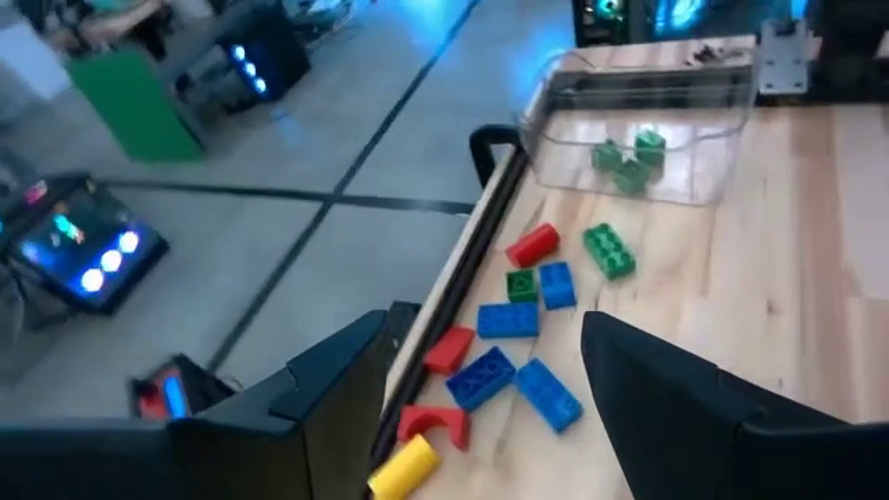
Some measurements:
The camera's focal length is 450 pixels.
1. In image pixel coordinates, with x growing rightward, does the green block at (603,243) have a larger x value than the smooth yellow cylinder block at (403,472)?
Yes.
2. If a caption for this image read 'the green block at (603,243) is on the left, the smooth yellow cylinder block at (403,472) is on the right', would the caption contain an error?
Yes.
